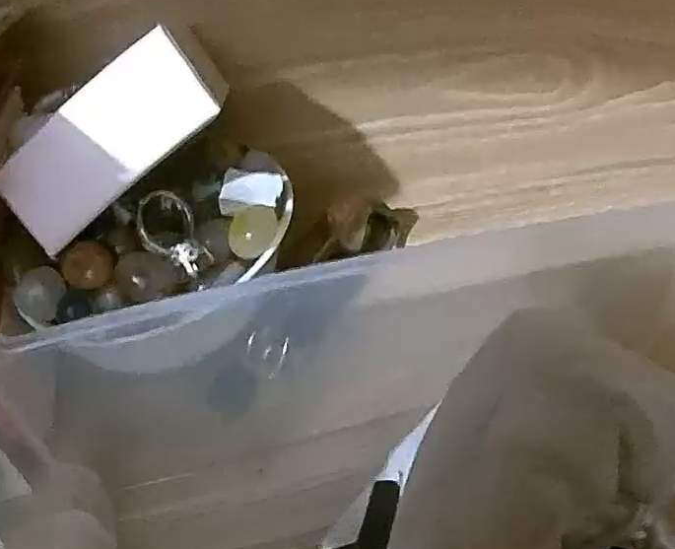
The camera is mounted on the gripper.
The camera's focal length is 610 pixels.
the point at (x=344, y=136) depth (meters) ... 0.258
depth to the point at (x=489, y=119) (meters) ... 0.270
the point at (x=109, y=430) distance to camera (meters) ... 0.168
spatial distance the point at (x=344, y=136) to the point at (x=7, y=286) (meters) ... 0.150
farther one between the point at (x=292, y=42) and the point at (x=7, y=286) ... point at (x=292, y=42)
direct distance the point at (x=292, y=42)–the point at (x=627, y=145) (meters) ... 0.190
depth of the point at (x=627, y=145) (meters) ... 0.299
